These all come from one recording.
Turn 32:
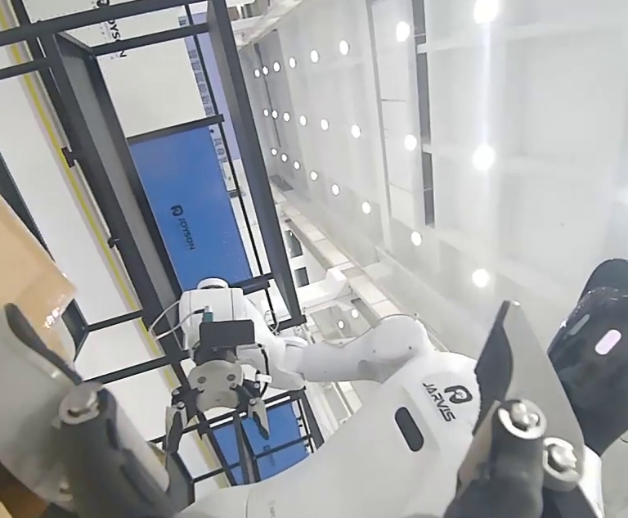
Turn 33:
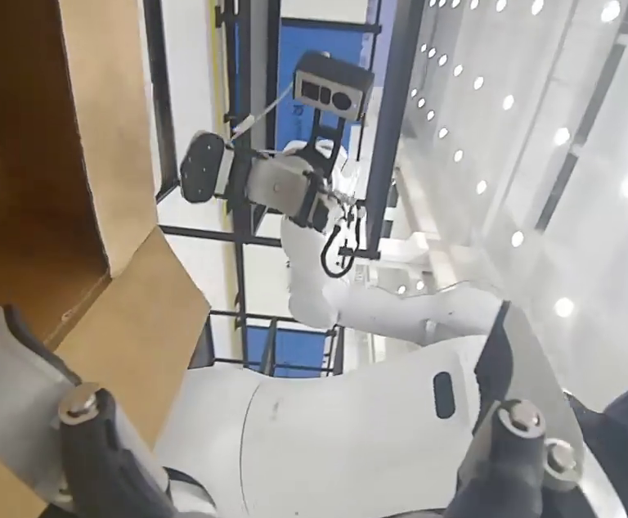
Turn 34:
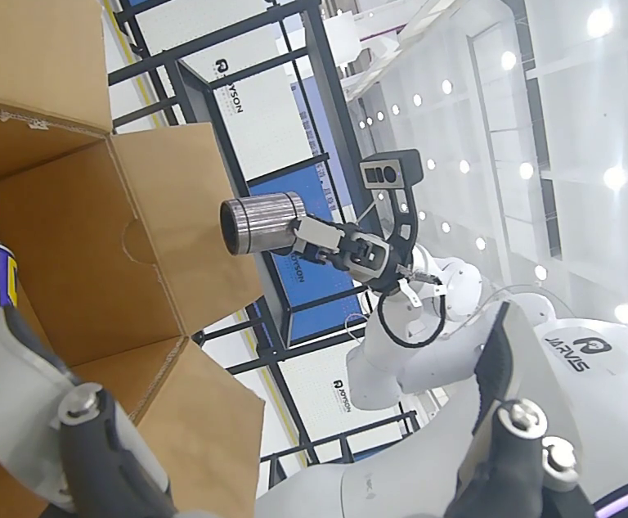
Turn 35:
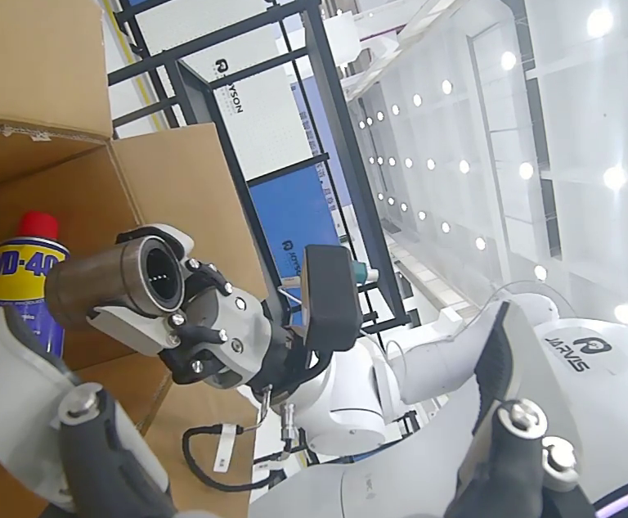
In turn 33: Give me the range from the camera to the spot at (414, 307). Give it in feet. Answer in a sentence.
Its depth is about 2.1 feet.
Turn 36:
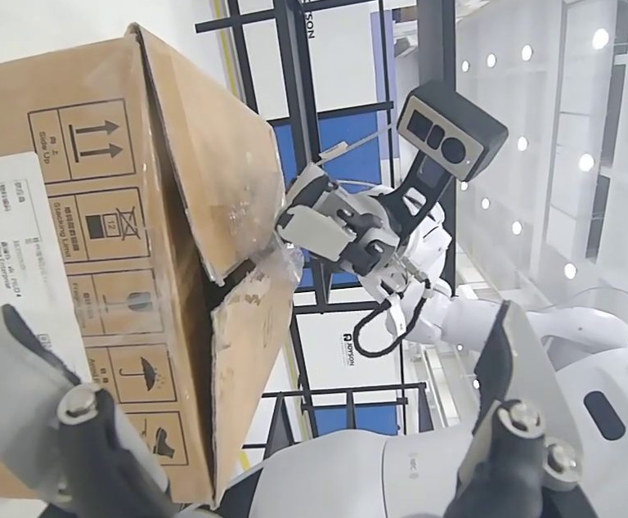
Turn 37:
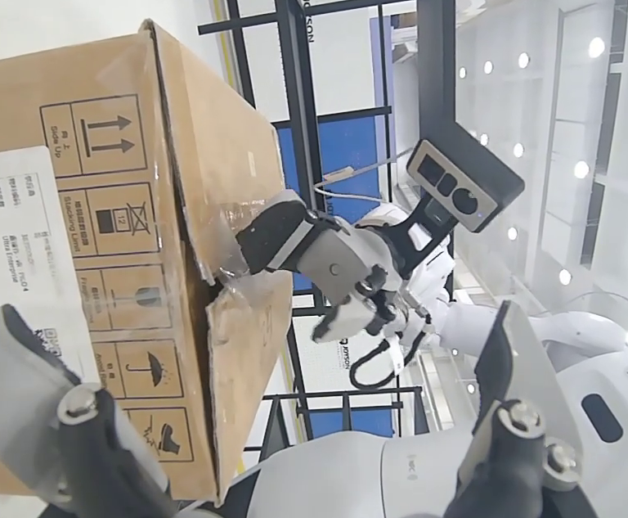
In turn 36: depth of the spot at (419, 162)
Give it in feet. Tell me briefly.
About 1.0 feet from the camera.
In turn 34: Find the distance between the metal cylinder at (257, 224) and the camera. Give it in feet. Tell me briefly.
Depth: 1.2 feet.
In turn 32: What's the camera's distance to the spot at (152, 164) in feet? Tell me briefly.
Around 9.5 feet.
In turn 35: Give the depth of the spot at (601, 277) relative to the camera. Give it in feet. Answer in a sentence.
I'd estimate 16.3 feet.
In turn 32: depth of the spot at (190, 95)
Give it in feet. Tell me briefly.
9.2 feet, roughly.
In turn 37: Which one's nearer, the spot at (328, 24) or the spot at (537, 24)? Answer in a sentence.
The spot at (328, 24) is closer to the camera.
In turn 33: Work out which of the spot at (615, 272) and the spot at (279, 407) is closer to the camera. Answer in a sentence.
That's the spot at (279, 407).
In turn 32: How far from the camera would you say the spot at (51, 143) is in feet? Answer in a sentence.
The depth is 8.2 feet.
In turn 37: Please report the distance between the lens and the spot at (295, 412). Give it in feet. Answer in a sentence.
I'd say 10.7 feet.
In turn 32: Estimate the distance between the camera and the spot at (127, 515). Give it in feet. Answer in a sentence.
It's 0.2 feet away.
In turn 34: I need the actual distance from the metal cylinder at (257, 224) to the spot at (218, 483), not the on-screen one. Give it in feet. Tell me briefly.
Roughly 0.7 feet.
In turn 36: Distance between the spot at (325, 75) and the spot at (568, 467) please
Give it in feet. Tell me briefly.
Straight line: 9.9 feet.
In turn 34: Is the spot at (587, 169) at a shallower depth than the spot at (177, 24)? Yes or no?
no
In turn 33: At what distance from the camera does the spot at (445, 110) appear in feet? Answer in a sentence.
I'd say 23.2 feet.
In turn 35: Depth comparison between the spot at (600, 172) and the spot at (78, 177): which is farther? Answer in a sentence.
The spot at (600, 172) sits farther back.
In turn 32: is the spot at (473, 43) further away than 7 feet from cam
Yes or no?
yes
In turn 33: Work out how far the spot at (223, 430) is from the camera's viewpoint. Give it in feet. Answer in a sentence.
It's about 1.7 feet away.
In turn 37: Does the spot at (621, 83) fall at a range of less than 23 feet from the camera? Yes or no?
yes
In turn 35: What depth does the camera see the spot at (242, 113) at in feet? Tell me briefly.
9.5 feet or so.
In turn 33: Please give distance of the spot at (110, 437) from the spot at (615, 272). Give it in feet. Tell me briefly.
Close to 19.3 feet.
